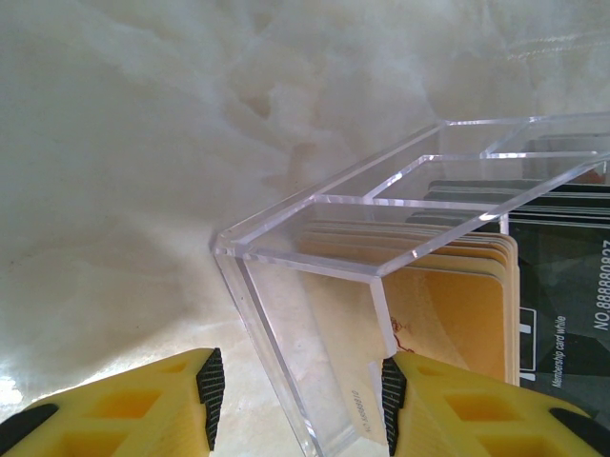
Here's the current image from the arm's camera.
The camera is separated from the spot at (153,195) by 9.1 cm.
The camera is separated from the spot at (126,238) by 9.0 cm.
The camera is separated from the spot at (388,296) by 9.7 cm.
